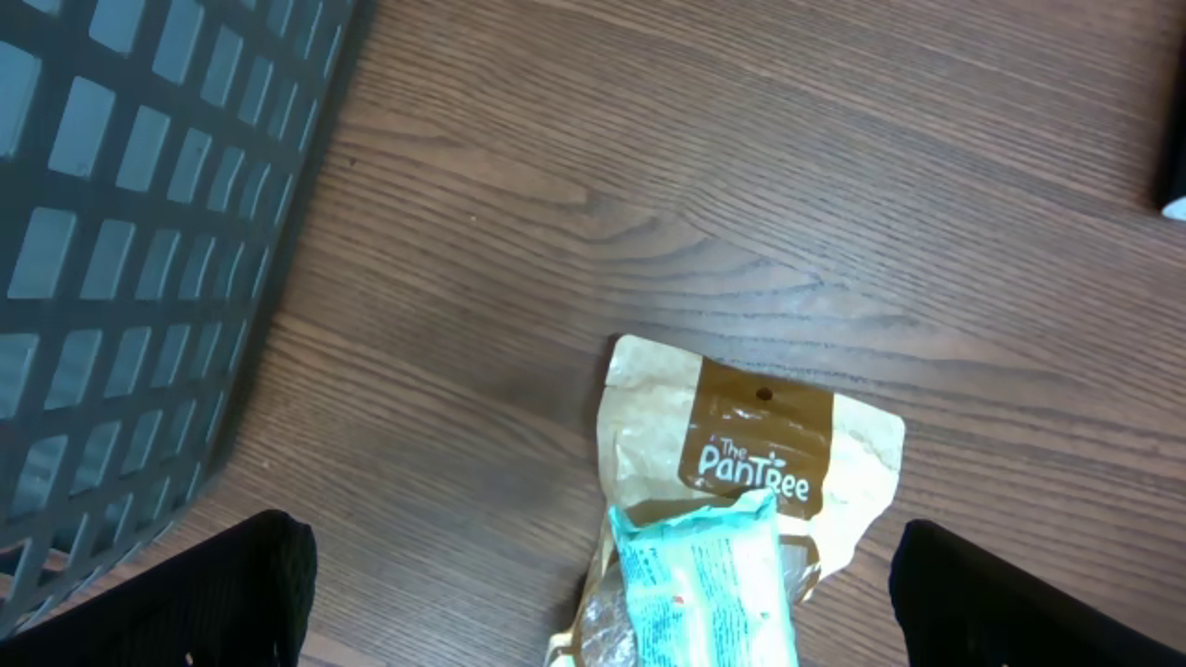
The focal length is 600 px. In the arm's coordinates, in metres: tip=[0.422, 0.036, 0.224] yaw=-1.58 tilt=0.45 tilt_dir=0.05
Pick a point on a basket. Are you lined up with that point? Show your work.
Basket: pixel (130, 243)
Where the gripper would land: (603, 403)
Gap right in the image ≈ -0.144 m
Gap up in the image ≈ 0.060 m
Image right, in the arm's axes = (cos(yaw), sin(yaw)) = (cos(-1.58), sin(-1.58)) = (-0.009, -1.000)
Image up, in the arm's axes = (-sin(yaw), cos(yaw)) = (1.000, -0.009)
Move = gap right × image right + gap up × image up = -0.144 × (-0.009, -1.000) + 0.060 × (1.000, -0.009) = (0.061, 0.143) m
New position = tip + move = (0.422, 0.036) + (0.061, 0.143) = (0.483, 0.179) m
Distance to move = √(0.061² + 0.143²) = 0.155 m
Lined up (within 0.02 m)? 0.155 ≥ 0.02, so no
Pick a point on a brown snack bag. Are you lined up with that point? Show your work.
Brown snack bag: pixel (751, 445)
Where the gripper would land: (603, 403)
Gap right in the image ≈ 0.070 m
Gap up in the image ≈ -0.018 m
Image right, in the arm's axes = (cos(yaw), sin(yaw)) = (cos(-1.58), sin(-1.58)) = (-0.009, -1.000)
Image up, in the arm's axes = (-sin(yaw), cos(yaw)) = (1.000, -0.009)
Move = gap right × image right + gap up × image up = 0.070 × (-0.009, -1.000) + (-0.018) × (1.000, -0.009) = (-0.019, -0.070) m
New position = tip + move = (0.422, 0.036) + (-0.019, -0.070) = (0.403, -0.034) m
Distance to move = √((-0.019)² + (-0.070)²) = 0.073 m
Lined up (within 0.02 m)? 0.073 ≥ 0.02, so no
